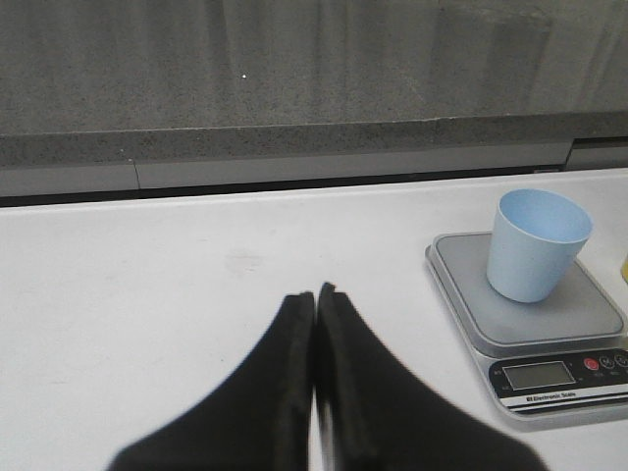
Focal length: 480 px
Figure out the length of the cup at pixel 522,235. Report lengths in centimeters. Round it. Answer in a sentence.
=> The real-world length of the cup at pixel 522,235 comes to approximately 10 cm.
